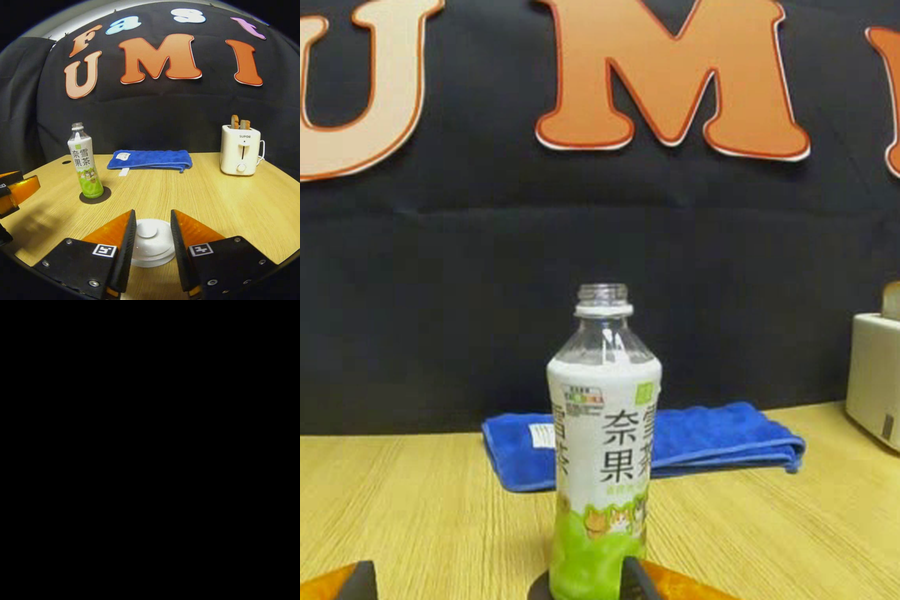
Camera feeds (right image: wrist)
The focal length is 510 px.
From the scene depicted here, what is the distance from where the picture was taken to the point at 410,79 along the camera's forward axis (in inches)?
21.23

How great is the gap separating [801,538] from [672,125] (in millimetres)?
516

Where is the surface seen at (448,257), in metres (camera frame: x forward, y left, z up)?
(0.571, 0.175, 0.059)

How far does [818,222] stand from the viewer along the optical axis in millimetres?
641

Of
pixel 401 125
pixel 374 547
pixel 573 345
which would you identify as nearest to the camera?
pixel 573 345

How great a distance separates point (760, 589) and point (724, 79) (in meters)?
0.621

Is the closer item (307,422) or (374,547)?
(374,547)

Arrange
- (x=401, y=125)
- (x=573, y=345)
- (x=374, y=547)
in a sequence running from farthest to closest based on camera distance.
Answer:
(x=401, y=125), (x=374, y=547), (x=573, y=345)

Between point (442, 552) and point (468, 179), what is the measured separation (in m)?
0.451

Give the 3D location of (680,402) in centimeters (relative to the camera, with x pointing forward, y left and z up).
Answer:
(65.1, -11.0, -15.0)

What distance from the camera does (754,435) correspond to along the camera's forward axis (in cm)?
50.6

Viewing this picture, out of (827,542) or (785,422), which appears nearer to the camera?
(827,542)

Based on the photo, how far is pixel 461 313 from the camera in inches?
23.00

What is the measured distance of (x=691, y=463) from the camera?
1.544 feet

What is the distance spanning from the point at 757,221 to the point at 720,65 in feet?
0.774

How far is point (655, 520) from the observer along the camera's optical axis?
1.242ft

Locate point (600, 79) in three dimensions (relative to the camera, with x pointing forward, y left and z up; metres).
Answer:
(0.566, -0.013, 0.306)

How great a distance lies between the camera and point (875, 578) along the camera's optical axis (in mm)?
273

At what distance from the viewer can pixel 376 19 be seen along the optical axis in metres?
0.523

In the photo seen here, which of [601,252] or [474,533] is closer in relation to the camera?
[474,533]

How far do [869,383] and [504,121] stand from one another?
0.577 metres

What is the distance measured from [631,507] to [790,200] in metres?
0.523

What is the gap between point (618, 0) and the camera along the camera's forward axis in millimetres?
551
